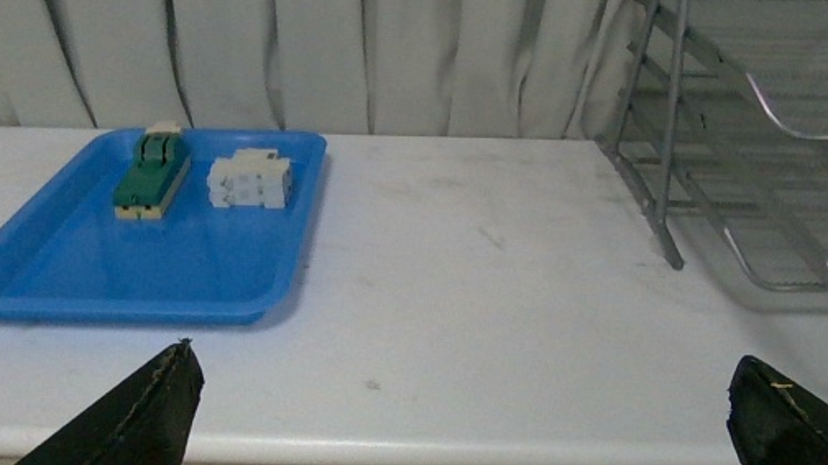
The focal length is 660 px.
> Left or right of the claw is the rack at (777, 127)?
right
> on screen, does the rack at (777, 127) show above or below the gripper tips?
above
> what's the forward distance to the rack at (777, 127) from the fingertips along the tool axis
34cm
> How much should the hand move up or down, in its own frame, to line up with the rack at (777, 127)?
down by 10cm
